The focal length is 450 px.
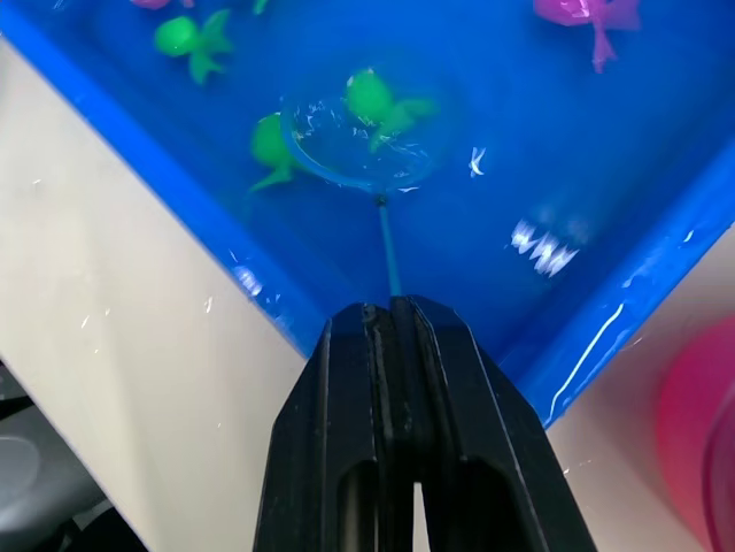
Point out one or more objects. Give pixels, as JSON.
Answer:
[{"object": "net", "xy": [364, 145]}]

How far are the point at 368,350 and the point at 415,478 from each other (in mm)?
19

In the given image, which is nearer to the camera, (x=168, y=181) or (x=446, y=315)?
(x=446, y=315)

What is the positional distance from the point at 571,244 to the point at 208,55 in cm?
16.4

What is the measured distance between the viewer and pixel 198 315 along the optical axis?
202 mm

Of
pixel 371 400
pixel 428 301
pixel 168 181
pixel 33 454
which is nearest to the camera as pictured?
pixel 371 400

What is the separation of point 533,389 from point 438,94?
112 mm

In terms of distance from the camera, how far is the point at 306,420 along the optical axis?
6.1 cm

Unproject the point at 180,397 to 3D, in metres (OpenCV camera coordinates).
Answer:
(-0.084, 0.056, 0.200)

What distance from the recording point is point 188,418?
0.198 meters

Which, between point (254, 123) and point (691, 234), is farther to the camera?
point (254, 123)

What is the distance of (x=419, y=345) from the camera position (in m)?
0.074

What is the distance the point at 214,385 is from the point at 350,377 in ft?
0.496

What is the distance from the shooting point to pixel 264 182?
16.8 cm

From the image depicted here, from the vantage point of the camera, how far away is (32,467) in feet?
1.074

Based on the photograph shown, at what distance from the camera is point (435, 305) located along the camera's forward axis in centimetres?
8.1

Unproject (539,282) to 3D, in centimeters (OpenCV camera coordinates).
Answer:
(5.7, 0.3, 14.8)

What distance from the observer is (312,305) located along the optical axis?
10.9 centimetres
